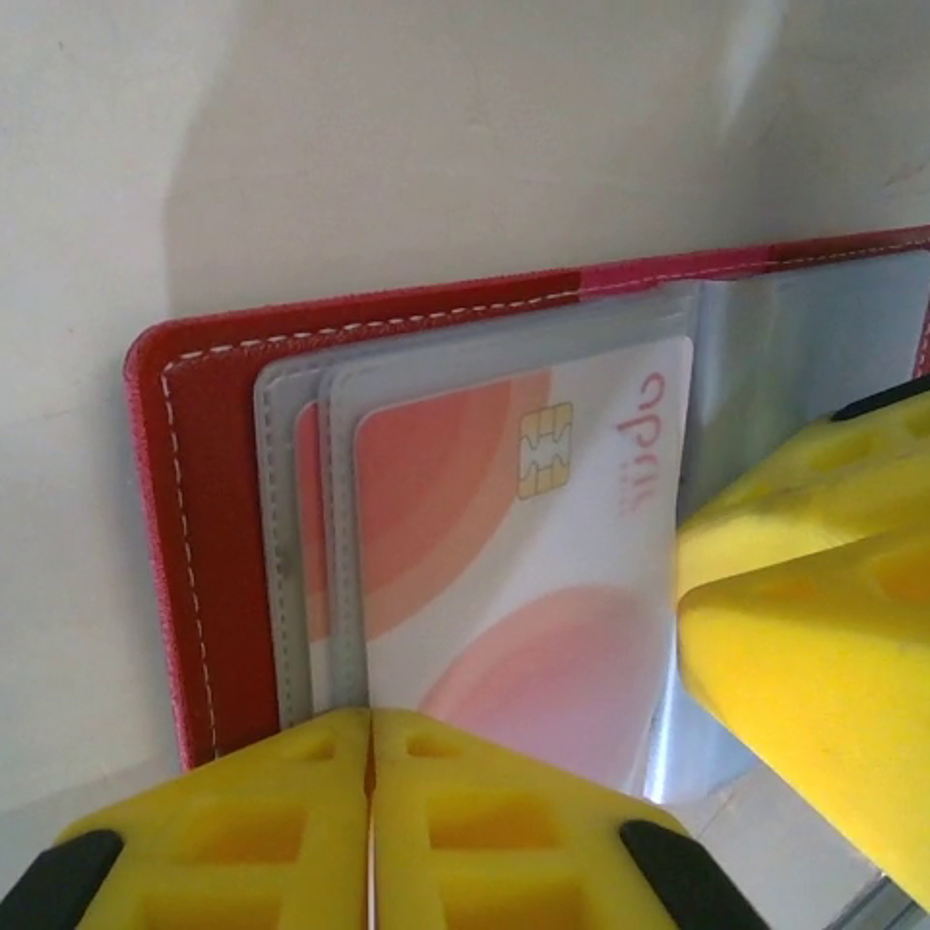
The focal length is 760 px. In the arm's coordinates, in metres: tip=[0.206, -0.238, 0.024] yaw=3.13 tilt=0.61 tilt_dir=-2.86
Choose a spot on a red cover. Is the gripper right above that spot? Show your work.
Red cover: pixel (190, 369)
Spot straight below the gripper: (331, 711)
Gap right in the picture ~ -0.018 m
Gap up in the picture ~ 0.048 m
Picture right, in the arm's axes = (cos(yaw), sin(yaw)) = (cos(3.13), sin(3.13)) = (-1.000, 0.012)
Picture up, in the arm's axes = (-sin(yaw), cos(yaw)) = (-0.012, -1.000)
Move = gap right * picture right + gap up * picture up = -0.018 * (-1.000, 0.012) + 0.048 * (-0.012, -1.000) = (0.017, -0.048) m
Target = tip + move = (0.206, -0.238) + (0.017, -0.048) = (0.223, -0.286) m
Length of the move = sqrt(0.017**2 + (-0.048)**2) = 0.051 m
Lined up (within 0.02 m)? 0.051 >= 0.02, so no
